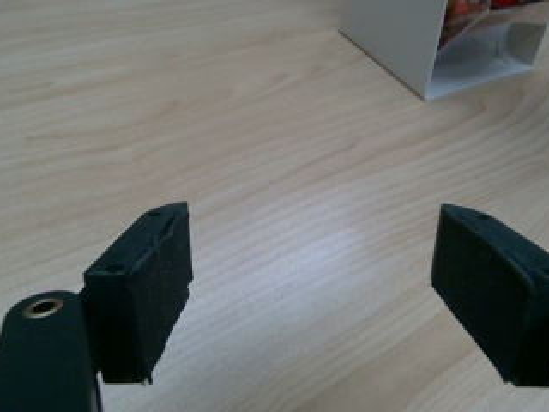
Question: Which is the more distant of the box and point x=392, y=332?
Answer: The box is deeper.

